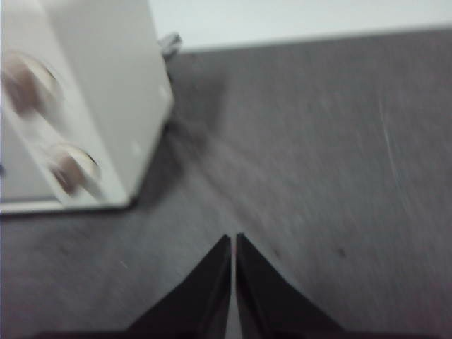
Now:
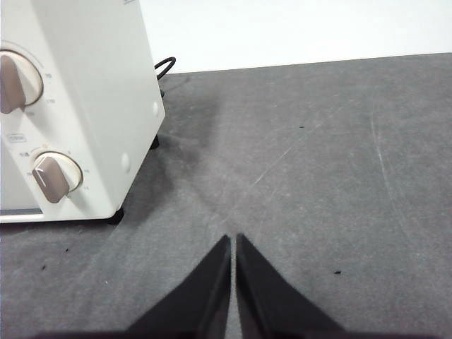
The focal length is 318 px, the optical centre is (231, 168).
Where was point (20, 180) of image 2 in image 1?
[37, 170]
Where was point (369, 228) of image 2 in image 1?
[373, 210]
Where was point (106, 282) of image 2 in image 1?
[123, 264]
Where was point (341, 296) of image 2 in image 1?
[344, 276]
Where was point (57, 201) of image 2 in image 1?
[74, 192]
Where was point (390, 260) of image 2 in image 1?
[392, 242]
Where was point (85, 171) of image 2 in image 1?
[98, 162]
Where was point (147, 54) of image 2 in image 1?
[152, 38]
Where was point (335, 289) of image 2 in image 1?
[339, 269]
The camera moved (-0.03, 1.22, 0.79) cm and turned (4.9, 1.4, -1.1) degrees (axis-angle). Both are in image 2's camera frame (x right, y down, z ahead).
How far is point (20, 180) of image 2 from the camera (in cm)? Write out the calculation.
Match in image 1: (37, 170)
Lens distortion: small
Corrected for the turn = (37, 170) rotated by (-4.9, -1.4, 1.1) degrees = (25, 194)
Parallax in y = 194 - 180 = 14 px
Pixels from centre = 194 - 168 = 26 px
Depth = (focal length × move down - pixels from centre × move ahead) / parallax = (318 × 1.22 - 26 × 0.79) / 14 = (387.96 - 20.54) / 14 = 367.42 / 14 = 26.2 cm
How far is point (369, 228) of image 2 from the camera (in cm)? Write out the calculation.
Match in image 1: (373, 210)
Lens distortion: small
Corrected for the turn = (373, 210) rotated by (-4.9, -1.4, 1.1) degrees = (365, 240)
Parallax in y = 240 - 228 = 12 px
Pixels from centre = 240 - 168 = 72 px
Depth = (focal length × move down - pixels from centre × move ahead) / parallax = (318 × 1.22 - 72 × 0.79) / 12 = (387.96 - 56.88) / 12 = 331.08 / 12 = 27.6 cm
